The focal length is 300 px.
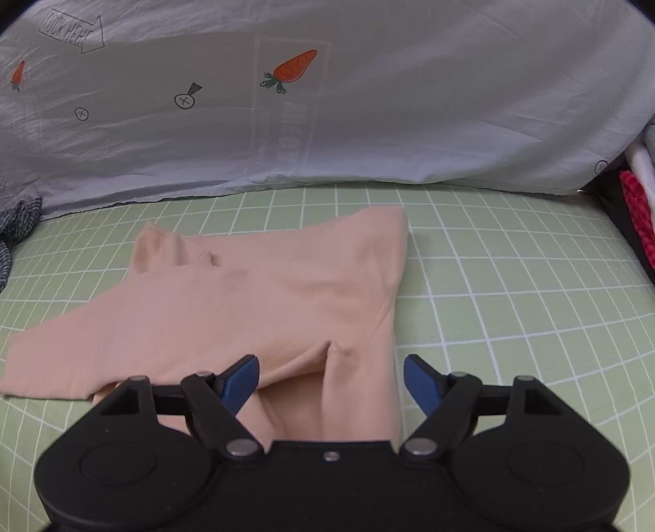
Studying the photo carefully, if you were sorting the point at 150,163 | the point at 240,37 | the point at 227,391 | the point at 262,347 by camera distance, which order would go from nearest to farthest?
1. the point at 227,391
2. the point at 262,347
3. the point at 240,37
4. the point at 150,163

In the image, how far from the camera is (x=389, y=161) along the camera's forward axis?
35.7 cm

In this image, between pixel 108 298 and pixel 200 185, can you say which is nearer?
pixel 108 298

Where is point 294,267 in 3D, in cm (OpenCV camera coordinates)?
(-3.5, -1.4, 26.6)

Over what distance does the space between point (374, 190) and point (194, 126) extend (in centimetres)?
25.2

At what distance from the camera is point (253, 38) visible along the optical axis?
0.776 feet

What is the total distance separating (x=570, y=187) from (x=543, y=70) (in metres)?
0.184

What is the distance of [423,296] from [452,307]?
0.085 ft

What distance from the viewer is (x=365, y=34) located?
0.785 ft

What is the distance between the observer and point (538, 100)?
0.865 ft

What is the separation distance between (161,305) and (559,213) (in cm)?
50.1

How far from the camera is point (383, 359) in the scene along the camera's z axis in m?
0.191

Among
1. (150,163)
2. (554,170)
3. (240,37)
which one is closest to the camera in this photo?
(240,37)

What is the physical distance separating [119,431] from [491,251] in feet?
1.069

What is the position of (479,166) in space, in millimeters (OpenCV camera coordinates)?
(186, -150, 338)

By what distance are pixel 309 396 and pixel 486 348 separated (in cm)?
13.8

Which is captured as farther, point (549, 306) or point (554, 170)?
point (554, 170)

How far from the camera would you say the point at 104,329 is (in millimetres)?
223

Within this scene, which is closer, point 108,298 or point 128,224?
point 108,298

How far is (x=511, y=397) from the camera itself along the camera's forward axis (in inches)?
2.88

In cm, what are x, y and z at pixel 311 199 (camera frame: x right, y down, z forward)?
(-2.7, -10.1, 35.5)

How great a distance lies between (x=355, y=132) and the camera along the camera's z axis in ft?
1.119

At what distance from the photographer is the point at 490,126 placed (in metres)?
0.308
